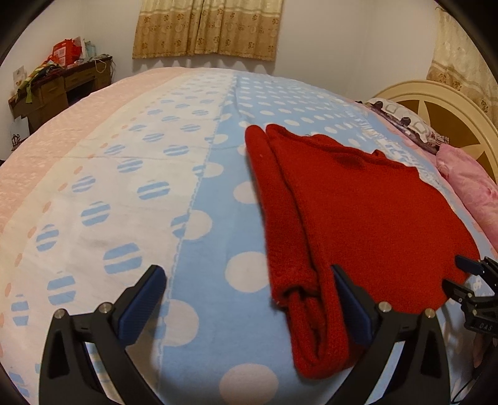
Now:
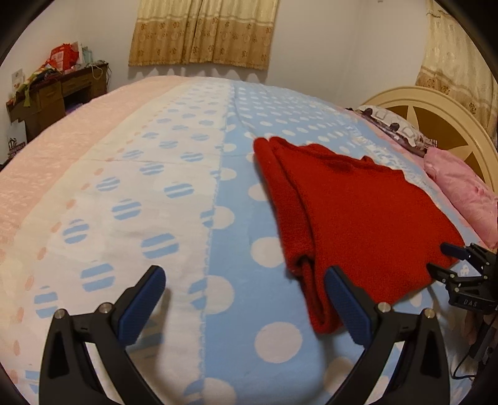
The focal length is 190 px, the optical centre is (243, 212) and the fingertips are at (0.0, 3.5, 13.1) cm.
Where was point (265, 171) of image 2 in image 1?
[256, 165]
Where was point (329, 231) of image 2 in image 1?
[329, 238]
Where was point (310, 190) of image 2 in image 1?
[309, 190]
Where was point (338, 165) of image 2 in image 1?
[346, 159]
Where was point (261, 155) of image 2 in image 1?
[253, 146]
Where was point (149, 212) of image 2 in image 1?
[117, 217]
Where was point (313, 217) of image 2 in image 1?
[311, 223]
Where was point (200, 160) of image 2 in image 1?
[184, 154]
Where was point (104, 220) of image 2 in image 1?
[73, 225]
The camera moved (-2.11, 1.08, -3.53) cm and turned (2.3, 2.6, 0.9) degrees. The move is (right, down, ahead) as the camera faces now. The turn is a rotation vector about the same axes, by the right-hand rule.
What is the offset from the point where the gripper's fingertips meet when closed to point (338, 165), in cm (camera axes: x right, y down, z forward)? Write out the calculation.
Match in image 1: (346, 159)
Lens distortion: too large to triangulate
Depth ≈ 26.3 cm
Right of the camera ≈ 14.8 cm
Down from the camera ≈ -7.3 cm
Offset = (right, down, depth) - fingertips = (14.8, -7.3, 26.3) - (0.0, 3.5, 13.1) = (14.8, -10.8, 13.2) cm
If I closed now, would that point be between the fingertips? no
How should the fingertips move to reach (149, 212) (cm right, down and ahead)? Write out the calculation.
Match in image 1: (117, 217)
Lens distortion: too large to triangulate
Depth ≈ 15.9 cm
Right of the camera ≈ -8.7 cm
Down from the camera ≈ -0.1 cm
Offset = (right, down, depth) - fingertips = (-8.7, -0.1, 15.9) - (0.0, 3.5, 13.1) = (-8.7, -3.6, 2.8) cm
If I closed now, would that point be between the fingertips? no
